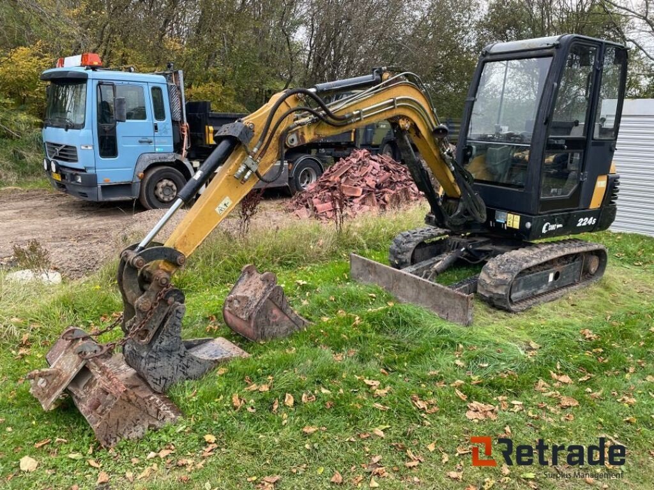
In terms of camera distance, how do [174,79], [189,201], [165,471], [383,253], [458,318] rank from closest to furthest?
[165,471] < [189,201] < [458,318] < [383,253] < [174,79]

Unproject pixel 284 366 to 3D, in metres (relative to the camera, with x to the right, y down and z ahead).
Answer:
(-0.34, 0.97, 4.17)

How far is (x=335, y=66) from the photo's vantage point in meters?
19.2

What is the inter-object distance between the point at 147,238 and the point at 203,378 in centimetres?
115

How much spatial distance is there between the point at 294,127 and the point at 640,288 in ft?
15.8

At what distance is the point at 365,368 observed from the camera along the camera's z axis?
13.9 ft

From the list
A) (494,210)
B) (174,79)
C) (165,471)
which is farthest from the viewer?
(174,79)

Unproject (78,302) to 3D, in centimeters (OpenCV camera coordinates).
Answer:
(-250, 58, 528)

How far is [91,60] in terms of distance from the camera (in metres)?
9.81

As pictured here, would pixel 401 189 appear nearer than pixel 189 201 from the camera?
No

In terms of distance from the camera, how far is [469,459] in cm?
332

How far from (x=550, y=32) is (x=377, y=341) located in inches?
945

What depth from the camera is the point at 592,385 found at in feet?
13.7

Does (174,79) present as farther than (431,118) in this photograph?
Yes

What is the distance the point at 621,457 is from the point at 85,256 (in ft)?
21.6

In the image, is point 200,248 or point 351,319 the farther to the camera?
point 200,248

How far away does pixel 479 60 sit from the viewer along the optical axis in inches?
237

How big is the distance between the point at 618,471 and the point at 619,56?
448cm

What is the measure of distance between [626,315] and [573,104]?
224 centimetres

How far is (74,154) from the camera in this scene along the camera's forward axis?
32.2 feet

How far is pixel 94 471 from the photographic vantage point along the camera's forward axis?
318 centimetres

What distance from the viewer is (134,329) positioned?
3.60m

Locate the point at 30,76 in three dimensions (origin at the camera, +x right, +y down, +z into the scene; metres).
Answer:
(-8.06, -4.58, 14.27)
